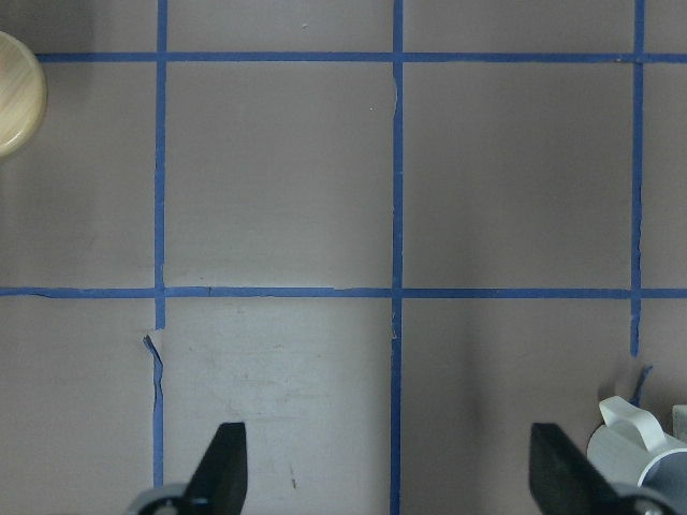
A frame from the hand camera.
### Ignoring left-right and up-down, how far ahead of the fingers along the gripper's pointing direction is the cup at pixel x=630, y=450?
That'd be 26.0 centimeters.

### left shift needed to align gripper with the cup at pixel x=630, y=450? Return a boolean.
False

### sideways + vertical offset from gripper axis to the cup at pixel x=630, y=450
Move the gripper 23.3 centimeters right and 13.9 centimeters down.

